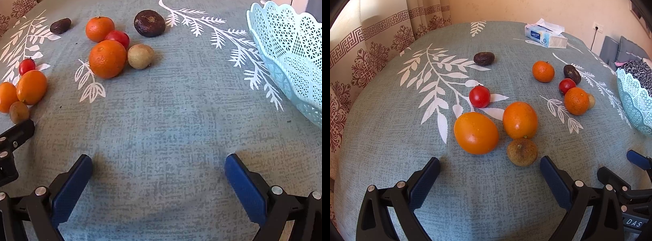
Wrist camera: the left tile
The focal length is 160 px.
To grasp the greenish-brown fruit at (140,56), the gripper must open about 3 cm.
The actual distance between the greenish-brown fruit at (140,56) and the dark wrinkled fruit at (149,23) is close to 7 cm.
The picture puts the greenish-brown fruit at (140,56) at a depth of 15 cm.
